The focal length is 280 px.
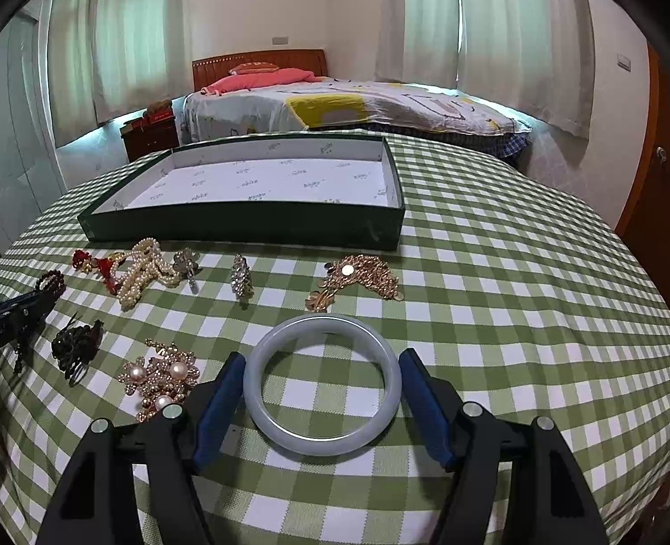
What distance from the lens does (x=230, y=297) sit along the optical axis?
160 mm

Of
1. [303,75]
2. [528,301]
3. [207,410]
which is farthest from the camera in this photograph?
[303,75]

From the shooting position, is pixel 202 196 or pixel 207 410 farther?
pixel 202 196

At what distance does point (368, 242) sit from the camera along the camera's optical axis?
19.3 centimetres

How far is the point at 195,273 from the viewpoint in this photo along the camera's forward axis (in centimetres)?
17.7

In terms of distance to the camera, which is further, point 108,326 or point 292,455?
point 108,326

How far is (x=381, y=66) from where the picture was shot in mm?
1756

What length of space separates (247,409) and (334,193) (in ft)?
0.71

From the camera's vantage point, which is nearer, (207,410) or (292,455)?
(207,410)

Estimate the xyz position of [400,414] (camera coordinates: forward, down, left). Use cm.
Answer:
(10.6, 6.2, -3.0)

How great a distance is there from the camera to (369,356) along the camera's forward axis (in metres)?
0.13

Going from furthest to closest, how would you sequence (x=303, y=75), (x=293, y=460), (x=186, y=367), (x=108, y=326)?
(x=303, y=75) → (x=108, y=326) → (x=186, y=367) → (x=293, y=460)

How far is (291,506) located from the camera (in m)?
0.07

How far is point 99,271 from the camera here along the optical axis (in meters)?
0.18

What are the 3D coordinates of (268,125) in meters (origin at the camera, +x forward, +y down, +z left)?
(0.621, -0.383, 0.165)

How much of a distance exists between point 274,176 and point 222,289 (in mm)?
184

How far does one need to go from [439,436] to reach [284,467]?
0.06 m

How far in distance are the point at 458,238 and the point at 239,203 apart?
0.17 m

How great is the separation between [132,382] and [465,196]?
0.34 m

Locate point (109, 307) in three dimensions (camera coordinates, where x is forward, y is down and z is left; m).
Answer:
(0.149, 0.023, 0.164)

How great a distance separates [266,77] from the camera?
174.0 centimetres

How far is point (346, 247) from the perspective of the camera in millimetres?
199

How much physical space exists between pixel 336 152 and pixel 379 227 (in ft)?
0.69
